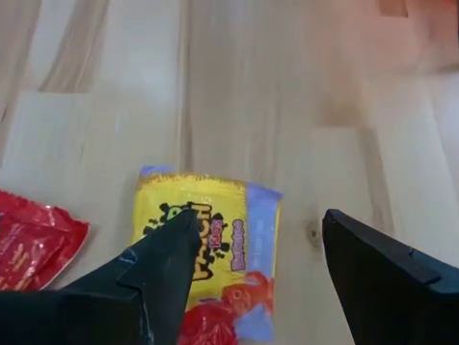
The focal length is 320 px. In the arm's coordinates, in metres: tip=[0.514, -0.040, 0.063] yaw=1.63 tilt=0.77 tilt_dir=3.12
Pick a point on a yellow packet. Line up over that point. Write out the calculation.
Yellow packet: pixel (209, 245)
Going straight down, the gripper lands at: (249, 251)
Offset right in the picture ≈ -0.020 m
Offset up in the picture ≈ 0.001 m
Picture right, in the arm's axes = (cos(yaw), sin(yaw)) = (cos(1.63), sin(1.63)) = (-0.059, 0.998)
Picture up, in the arm's axes = (-sin(yaw), cos(yaw)) = (-0.998, -0.059)
Move = offset right × picture right + offset up × picture up = -0.020 × (-0.059, 0.998) + 0.001 × (-0.998, -0.059) = (0.000, -0.020) m
Target = tip + move = (0.514, -0.040) + (0.000, -0.020) = (0.514, -0.060) m
Distance to move = √(0.000² + (-0.020)²) = 0.02000 m
Already lined up (within 0.02 m)? 0.02000 ≥ 0.02, so no
